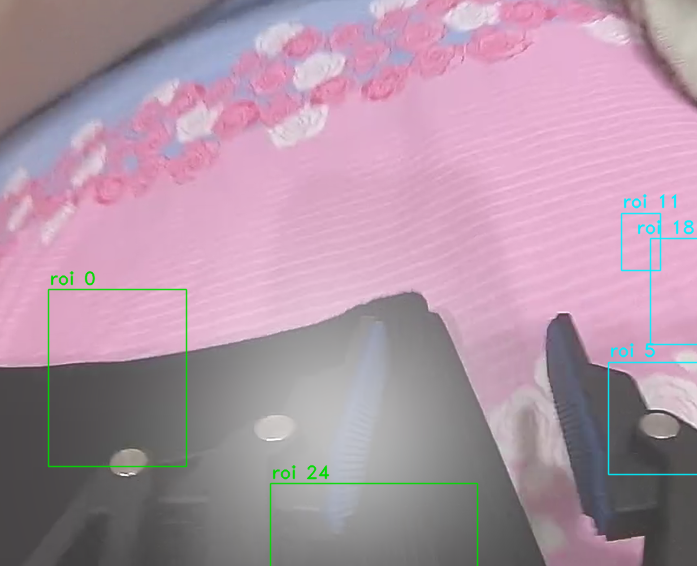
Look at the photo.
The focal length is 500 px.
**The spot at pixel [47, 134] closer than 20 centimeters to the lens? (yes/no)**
No.

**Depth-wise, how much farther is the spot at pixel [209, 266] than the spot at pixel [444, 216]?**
That's about 4 centimeters.

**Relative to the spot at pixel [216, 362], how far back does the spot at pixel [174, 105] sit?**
17 centimeters behind.

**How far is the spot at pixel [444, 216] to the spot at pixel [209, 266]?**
My estimate is 12 centimeters.

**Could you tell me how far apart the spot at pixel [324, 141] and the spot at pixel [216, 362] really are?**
About 14 centimeters.

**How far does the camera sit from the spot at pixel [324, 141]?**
That's 27 centimeters.

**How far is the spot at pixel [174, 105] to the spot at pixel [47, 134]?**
The distance is about 20 centimeters.

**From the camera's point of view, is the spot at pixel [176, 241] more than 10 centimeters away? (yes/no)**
Yes.

